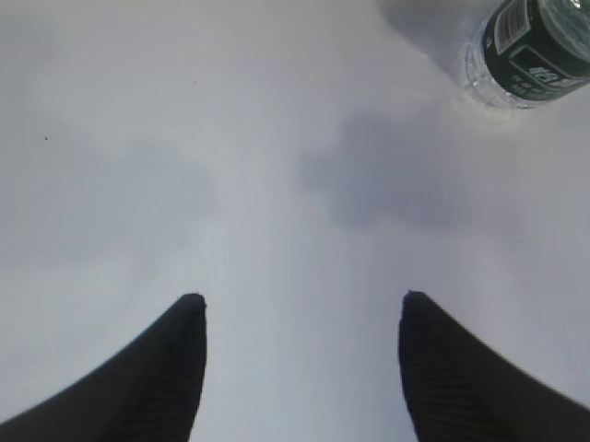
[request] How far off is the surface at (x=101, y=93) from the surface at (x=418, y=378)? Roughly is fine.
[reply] roughly 24 centimeters
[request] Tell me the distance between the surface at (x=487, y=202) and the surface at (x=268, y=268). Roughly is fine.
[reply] I'd say 13 centimeters.
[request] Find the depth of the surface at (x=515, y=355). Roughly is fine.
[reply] The depth is 26 centimeters.
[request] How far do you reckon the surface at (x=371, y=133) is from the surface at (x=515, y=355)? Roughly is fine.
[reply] My estimate is 15 centimeters.
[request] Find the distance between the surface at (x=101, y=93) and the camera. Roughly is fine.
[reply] It's about 26 centimeters away.
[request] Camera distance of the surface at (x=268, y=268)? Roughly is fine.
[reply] Maybe 26 centimeters.
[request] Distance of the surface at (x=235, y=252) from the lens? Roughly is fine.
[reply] Roughly 26 centimeters.
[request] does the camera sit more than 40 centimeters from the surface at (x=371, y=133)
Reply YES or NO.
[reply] NO
